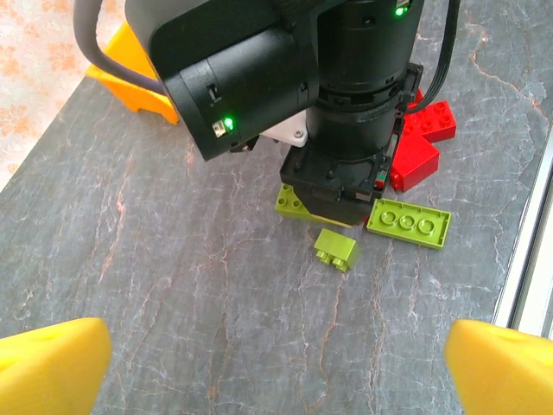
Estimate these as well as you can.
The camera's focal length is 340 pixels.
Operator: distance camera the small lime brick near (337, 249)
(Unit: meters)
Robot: around 0.288 m
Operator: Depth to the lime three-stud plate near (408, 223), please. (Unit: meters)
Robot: around 0.300 m
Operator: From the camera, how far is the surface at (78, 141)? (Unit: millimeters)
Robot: around 546 mm
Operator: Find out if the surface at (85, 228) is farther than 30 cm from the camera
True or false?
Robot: true
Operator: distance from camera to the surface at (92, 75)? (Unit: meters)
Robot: around 0.459 m
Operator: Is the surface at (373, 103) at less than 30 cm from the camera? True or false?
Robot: true
